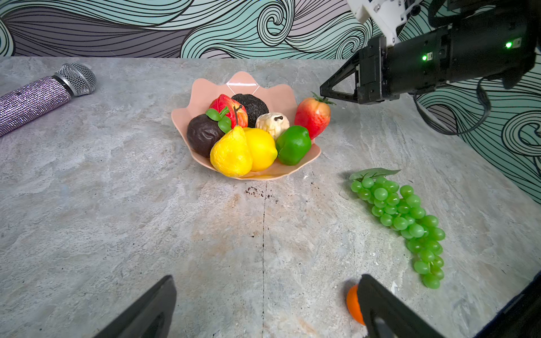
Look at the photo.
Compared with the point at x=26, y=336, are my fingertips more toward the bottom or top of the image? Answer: top
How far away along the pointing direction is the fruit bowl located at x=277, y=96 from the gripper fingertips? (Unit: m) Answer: approx. 0.366 meters
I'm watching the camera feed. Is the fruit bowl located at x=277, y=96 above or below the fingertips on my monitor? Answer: above
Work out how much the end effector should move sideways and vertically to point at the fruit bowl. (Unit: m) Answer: right by 0.028 meters and up by 0.044 meters
